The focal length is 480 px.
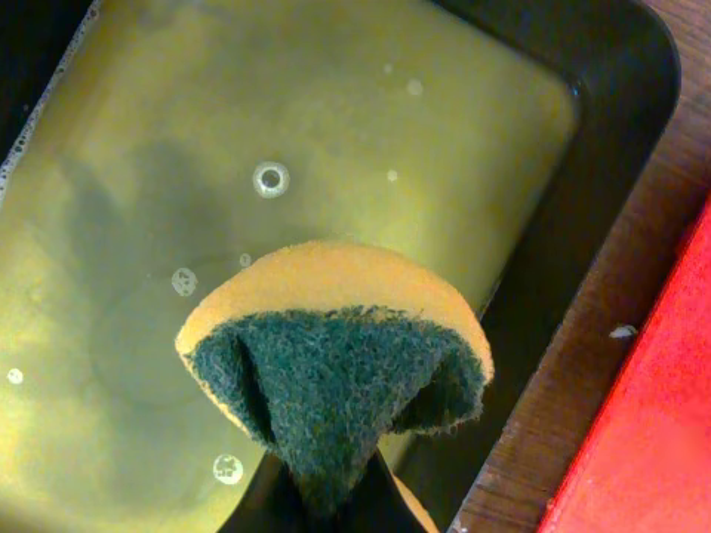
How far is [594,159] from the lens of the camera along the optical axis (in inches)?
6.53

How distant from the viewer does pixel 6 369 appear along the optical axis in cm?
16.1

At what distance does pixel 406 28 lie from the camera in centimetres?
17.7

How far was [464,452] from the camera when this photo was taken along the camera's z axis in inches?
5.94

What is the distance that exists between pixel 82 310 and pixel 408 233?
12.0cm

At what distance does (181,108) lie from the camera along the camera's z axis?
0.548 ft

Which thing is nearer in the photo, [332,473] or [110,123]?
[332,473]

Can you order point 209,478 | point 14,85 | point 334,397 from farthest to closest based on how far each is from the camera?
1. point 209,478
2. point 14,85
3. point 334,397

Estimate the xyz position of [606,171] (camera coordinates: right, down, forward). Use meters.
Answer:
(0.080, -0.030, 0.157)

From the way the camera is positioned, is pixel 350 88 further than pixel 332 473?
Yes

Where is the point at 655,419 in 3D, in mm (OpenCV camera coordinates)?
(116, 59, 191)

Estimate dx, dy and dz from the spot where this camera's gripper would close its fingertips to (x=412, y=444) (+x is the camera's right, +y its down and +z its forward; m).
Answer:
(0.027, 0.031, 0.081)

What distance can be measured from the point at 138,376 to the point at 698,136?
23.0 centimetres

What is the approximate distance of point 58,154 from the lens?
162 millimetres

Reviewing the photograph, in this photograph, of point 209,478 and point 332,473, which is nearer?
point 332,473

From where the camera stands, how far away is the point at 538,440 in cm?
18.7

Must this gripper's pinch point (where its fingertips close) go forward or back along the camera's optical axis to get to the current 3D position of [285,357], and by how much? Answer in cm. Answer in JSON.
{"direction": "back", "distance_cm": 2.6}

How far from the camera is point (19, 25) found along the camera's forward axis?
0.458 ft

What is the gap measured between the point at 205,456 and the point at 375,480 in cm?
12.5

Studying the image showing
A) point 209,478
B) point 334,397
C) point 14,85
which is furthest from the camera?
point 209,478

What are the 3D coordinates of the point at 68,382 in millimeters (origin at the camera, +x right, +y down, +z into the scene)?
(-102, 41, 164)

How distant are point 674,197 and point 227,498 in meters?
0.204

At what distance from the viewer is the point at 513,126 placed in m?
0.182

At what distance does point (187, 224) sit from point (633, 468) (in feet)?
0.632

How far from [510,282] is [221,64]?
0.423ft

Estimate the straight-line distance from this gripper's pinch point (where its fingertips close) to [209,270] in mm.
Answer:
93

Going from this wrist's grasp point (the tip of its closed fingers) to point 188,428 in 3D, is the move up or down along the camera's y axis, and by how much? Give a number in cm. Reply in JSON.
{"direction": "down", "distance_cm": 2.5}
